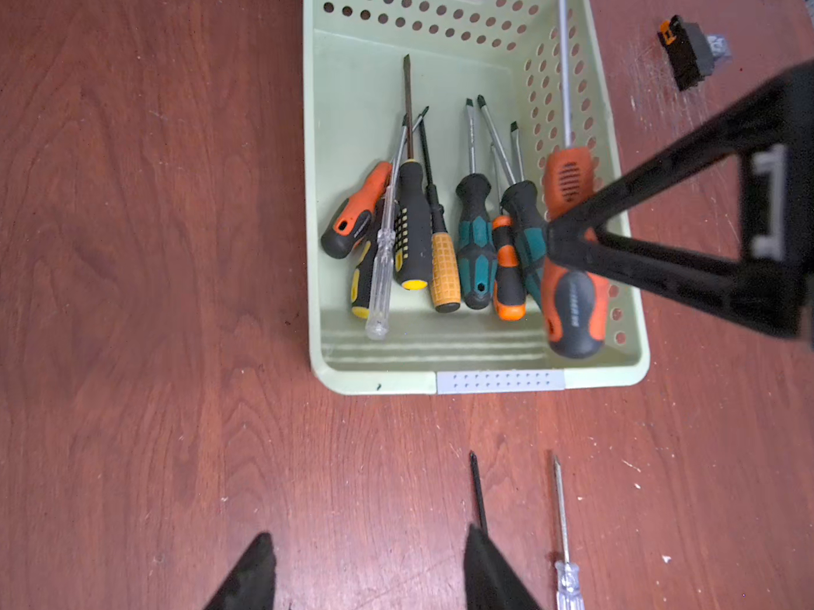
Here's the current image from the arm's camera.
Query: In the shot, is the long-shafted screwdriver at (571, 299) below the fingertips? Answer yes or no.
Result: No.
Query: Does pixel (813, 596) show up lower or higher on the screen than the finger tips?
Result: Lower.
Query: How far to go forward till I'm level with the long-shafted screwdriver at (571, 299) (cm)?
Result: 10.6 centimeters.
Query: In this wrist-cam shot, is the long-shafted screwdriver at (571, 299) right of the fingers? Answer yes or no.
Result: Yes.
